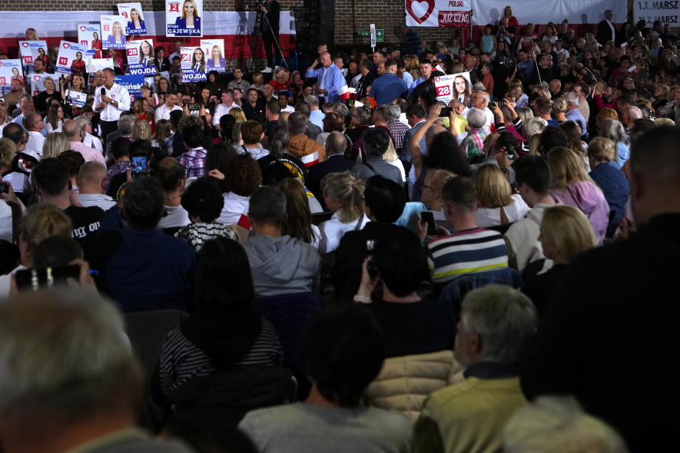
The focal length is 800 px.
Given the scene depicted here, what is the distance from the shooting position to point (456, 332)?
3.43m

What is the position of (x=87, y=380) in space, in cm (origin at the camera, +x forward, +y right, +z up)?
(121, -38, -23)

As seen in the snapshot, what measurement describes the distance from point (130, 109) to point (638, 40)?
13.9 meters

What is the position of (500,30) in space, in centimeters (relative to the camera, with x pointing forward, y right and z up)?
(2052, 412, 504)

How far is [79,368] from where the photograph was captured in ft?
3.95

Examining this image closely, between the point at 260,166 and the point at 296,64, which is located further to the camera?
the point at 296,64

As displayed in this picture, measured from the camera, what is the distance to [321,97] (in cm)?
1496

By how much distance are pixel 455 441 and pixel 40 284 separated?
6.23ft

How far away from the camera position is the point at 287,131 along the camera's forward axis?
25.7ft

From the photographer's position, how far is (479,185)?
211 inches

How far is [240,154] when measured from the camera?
5.95 m

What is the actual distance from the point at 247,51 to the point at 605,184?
47.0 ft

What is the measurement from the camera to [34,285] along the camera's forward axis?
3.39 m

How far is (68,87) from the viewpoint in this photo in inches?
596

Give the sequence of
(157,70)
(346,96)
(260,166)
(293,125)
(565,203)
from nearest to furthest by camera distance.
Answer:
(565,203)
(260,166)
(293,125)
(346,96)
(157,70)

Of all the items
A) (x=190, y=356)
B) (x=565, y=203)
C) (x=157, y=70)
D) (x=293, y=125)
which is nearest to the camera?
(x=190, y=356)

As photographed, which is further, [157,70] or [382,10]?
[382,10]

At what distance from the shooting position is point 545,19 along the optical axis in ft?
73.3

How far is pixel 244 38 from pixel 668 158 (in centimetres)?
1813

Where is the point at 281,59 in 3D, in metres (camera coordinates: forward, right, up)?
(19.36, -1.41, 4.04)

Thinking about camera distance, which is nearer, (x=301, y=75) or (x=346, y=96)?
(x=346, y=96)

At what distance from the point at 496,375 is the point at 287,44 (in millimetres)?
17942

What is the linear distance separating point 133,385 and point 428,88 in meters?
10.3
